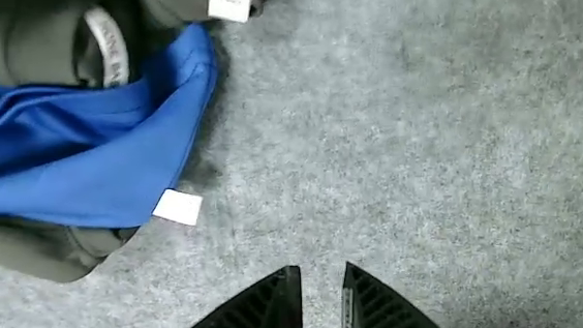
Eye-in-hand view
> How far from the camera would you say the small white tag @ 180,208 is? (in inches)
It's roughly 8.2 in from the lens.
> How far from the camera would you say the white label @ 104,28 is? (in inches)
It's roughly 6.7 in from the lens.
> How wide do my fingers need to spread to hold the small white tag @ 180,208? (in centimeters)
About 1.8 cm.
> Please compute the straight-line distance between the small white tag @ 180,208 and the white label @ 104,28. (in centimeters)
Approximately 7.7 cm.
